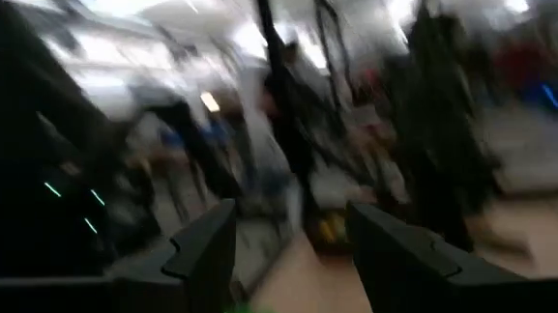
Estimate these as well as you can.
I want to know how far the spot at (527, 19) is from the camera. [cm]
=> 386.3
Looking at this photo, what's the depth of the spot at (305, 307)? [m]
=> 0.482
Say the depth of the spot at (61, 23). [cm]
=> 287.9
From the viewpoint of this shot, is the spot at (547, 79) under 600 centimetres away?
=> Yes.
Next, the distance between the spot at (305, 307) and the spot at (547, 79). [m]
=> 4.807
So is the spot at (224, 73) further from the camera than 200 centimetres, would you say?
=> Yes.
